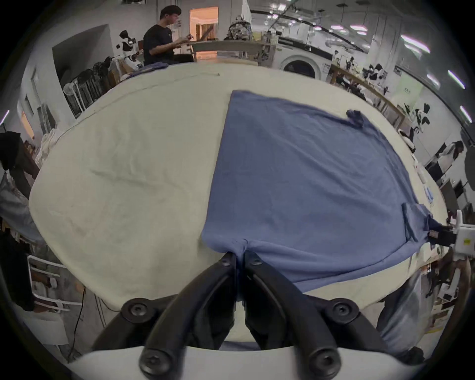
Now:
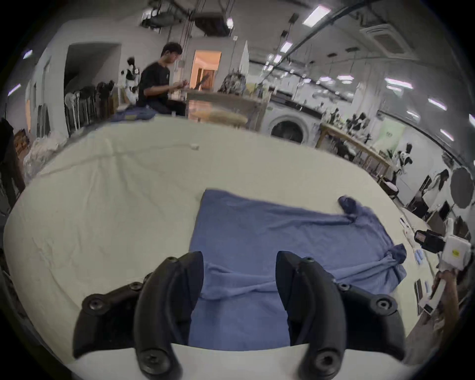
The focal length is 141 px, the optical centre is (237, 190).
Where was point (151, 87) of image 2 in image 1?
[156, 47]
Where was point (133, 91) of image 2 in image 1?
[134, 59]
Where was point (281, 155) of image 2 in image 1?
[293, 80]
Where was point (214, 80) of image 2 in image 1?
[216, 32]
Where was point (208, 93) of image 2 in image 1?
[215, 41]
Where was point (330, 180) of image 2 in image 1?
[340, 102]
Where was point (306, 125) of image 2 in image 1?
[317, 65]
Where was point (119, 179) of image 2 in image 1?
[157, 97]
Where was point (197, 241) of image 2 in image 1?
[232, 114]
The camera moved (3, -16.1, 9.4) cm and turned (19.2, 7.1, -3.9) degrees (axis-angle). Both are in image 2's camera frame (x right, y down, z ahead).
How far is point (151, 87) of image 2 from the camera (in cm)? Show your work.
Match in image 1: (156, 47)
Lens distortion: too large to triangulate
Depth by eye ≈ 99.2 cm
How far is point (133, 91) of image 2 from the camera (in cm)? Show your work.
Match in image 1: (134, 59)
Lens distortion: too large to triangulate
Depth by eye ≈ 218.0 cm
